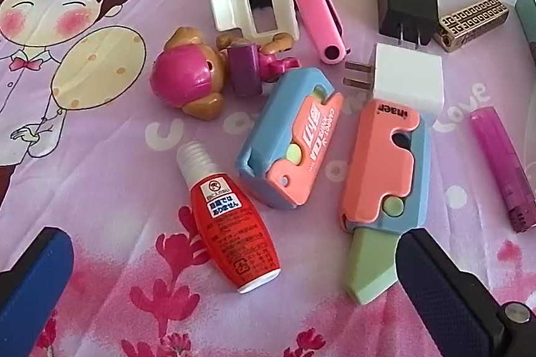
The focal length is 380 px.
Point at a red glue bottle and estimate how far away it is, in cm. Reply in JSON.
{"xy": [231, 223], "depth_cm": 16.0}
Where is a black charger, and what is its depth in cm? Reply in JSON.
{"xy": [407, 2], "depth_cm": 22.7}
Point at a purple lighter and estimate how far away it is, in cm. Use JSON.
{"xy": [505, 171], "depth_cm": 17.8}
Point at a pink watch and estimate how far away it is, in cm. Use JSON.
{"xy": [318, 12], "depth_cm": 19.8}
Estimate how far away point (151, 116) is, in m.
0.211
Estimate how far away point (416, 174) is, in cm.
17.2
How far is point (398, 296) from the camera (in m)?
0.154
